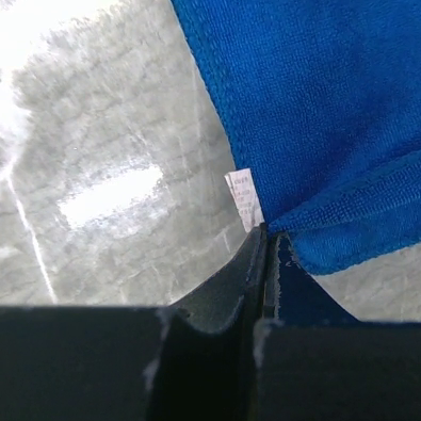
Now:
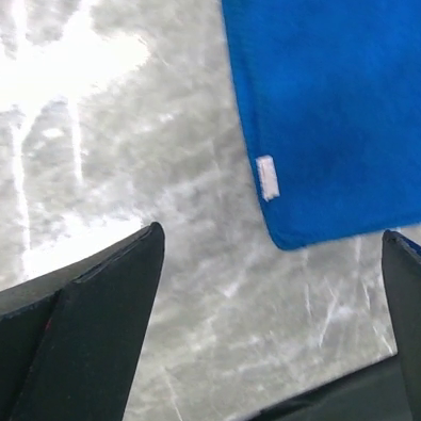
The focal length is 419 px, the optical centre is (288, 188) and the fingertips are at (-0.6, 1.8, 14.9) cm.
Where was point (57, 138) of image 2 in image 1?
[10, 257]
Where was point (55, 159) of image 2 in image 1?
[16, 282]
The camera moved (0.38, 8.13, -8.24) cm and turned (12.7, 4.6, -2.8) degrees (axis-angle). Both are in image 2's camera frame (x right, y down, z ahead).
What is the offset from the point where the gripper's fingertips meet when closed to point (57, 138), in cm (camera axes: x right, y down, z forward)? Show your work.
Match in image 1: (10, 257)
Lens distortion: small
Without the rotation = (10, 257) rotated by (-12.7, -4.6, 2.8) degrees = (-67, 349)
Disparity in y = 349 − 138 = 211 px
Pixels from centre = 349 − 188 = 161 px
Depth = (focal length × move down − pixels from centre × move ahead) / disparity = (419 × 8.13 − 161 × (-8.24)) / 211 = (3406.47 − (-1326.64)) / 211 = 4733.11 / 211 = 22.4 cm
Right of the camera ≈ -12.5 cm
Down from the camera ≈ -2.7 cm
From the fingertips = (right, down, depth) − fingertips = (-12.5, -2.7, 22.4) − (-0.6, 1.8, 14.9) = (-11.9, -4.5, 7.5) cm
Between the fingers? no
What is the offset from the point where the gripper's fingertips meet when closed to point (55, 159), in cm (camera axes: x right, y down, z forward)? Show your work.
Match in image 1: (16, 282)
Lens distortion: small
Without the rotation = (16, 282) rotated by (-12.7, -4.6, 2.8) degrees = (-67, 379)
Disparity in y = 379 − 159 = 220 px
Pixels from centre = 379 − 188 = 191 px
Depth = (focal length × move down − pixels from centre × move ahead) / disparity = (419 × 8.13 − 191 × (-8.24)) / 220 = (3406.47 − (-1573.84)) / 220 = 4980.31 / 220 = 22.6 cm
Right of the camera = (x − centre x) × depth / focal length = (55 − 288) × 22.6 / 419 = -12.6 cm
Down from the camera = (y − centre y) × depth / focal length = (159 − 188) × 22.6 / 419 = -1.6 cm
From the fingertips = (right, down, depth) − fingertips = (-12.6, -1.6, 22.6) − (-0.6, 1.8, 14.9) = (-12.0, -3.4, 7.7) cm
Between the fingers? no
